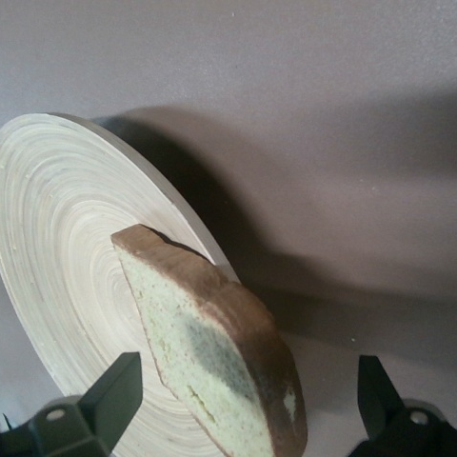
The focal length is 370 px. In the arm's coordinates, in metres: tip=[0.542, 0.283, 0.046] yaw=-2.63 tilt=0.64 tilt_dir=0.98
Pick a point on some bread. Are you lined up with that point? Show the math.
Bread: at (221, 347)
Where the gripper would land if lowered vertically: (253, 364)
Gap right in the image: about -0.005 m
Gap up in the image: about 0.016 m
Image right, in the arm's axes = (cos(yaw), sin(yaw)) = (cos(-2.63), sin(-2.63)) = (-0.872, -0.490)
Image up, in the arm's axes = (-sin(yaw), cos(yaw)) = (0.490, -0.872)
Move = gap right * image right + gap up * image up = -0.005 * (-0.872, -0.490) + 0.016 * (0.490, -0.872) = (0.012, -0.012) m
Target = tip + move = (0.542, 0.283) + (0.012, -0.012) = (0.554, 0.271) m
Length of the move = sqrt(0.012^2 + (-0.012)^2) = 0.017 m
Lined up (within 0.02 m)? 0.017 < 0.02, so yes
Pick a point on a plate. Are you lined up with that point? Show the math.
Plate: at (47, 219)
Where the gripper would land if lowered vertically: (253, 364)
Gap right in the image: about -0.225 m
Gap up in the image: about 0.015 m
Image right, in the arm's axes = (cos(yaw), sin(yaw)) = (cos(-2.63), sin(-2.63)) = (-0.872, -0.490)
Image up, in the arm's axes = (-sin(yaw), cos(yaw)) = (0.490, -0.872)
Move = gap right * image right + gap up * image up = -0.225 * (-0.872, -0.490) + 0.015 * (0.490, -0.872) = (0.204, 0.097) m
Target = tip + move = (0.542, 0.283) + (0.204, 0.097) = (0.746, 0.380) m
Length of the move = sqrt(0.204^2 + 0.097^2) = 0.226 m
Lined up (within 0.02 m)? 0.226 >= 0.02, so no
